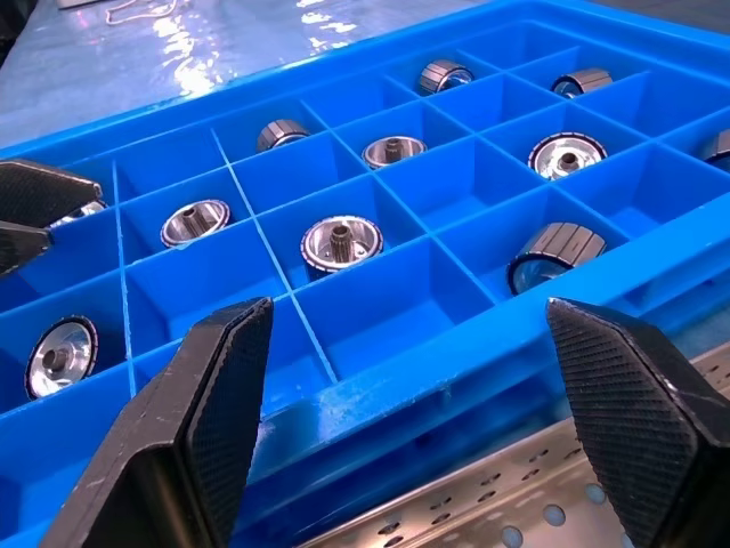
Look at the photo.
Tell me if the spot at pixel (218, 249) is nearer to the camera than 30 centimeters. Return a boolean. True
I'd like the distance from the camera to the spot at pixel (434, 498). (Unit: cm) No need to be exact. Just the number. 12
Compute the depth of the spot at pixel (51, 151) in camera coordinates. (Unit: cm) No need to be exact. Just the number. 22
